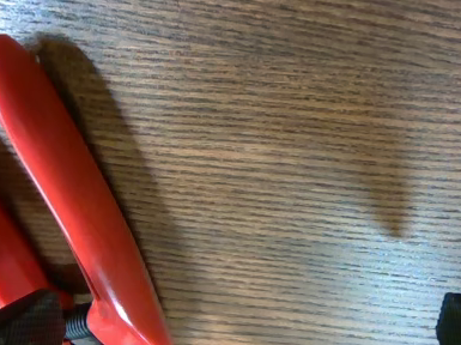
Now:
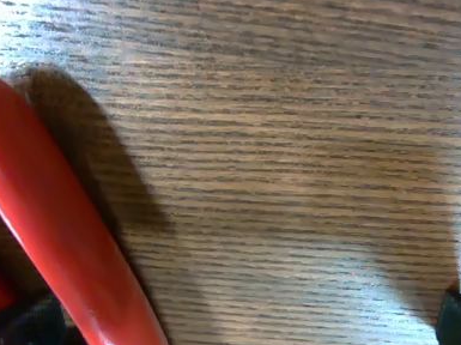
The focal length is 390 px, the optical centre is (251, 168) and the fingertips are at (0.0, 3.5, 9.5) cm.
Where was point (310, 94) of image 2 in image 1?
[267, 78]
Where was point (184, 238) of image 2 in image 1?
[164, 197]
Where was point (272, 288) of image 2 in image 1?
[237, 242]
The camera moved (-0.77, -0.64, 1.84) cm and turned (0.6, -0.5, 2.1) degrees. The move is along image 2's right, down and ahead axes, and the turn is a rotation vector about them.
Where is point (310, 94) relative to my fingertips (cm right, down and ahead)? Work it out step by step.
Same point in image 1: (267, 78)
Lens distortion: small
Corrected for the turn = (267, 78) rotated by (-0.6, 0.5, -2.1) degrees = (267, 82)
Disparity in x = 267 − 310 = -43 px
Pixels from centre = 267 − 251 = 16 px
Depth = (focal length × move right − pixels from centre × move ahead) / disparity = (390 × (-0.77) − 16 × 1.84) / (-43) = (-300.3 − 29.44) / (-43) = -329.74 / (-43) = 7.7 cm
Right of the camera = (x − centre x) × depth / focal length = (310 − 251) × 7.7 / 390 = 1.2 cm
Down from the camera = (y − centre y) × depth / focal length = (94 − 168) × 7.7 / 390 = -1.5 cm
From the fingertips = (right, down, depth) − fingertips = (1.2, -1.5, 7.7) − (0.0, 3.5, 9.5) = (1.2, -5.0, -1.8) cm
Between the fingers? no
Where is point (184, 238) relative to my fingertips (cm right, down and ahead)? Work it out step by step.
Same point in image 1: (164, 197)
Lens distortion: small
Corrected for the turn = (164, 197) rotated by (-0.6, 0.5, -2.1) degrees = (169, 204)
Disparity in y = 204 − 238 = -34 px
Pixels from centre = 204 − 168 = 36 px
Depth = (focal length × move down − pixels from centre × move ahead) / disparity = (390 × (-0.64) − 36 × 1.84) / (-34) = (-249.6 − 66.24) / (-34) = -315.84 / (-34) = 9.3 cm
Right of the camera = (x − centre x) × depth / focal length = (184 − 251) × 9.3 / 390 = -1.6 cm
Down from the camera = (y − centre y) × depth / focal length = (238 − 168) × 9.3 / 390 = 1.7 cm
From the fingertips = (right, down, depth) − fingertips = (-1.6, 1.7, 9.3) − (0.0, 3.5, 9.5) = (-1.6, -1.8, -0.2) cm
Between the fingers? maybe
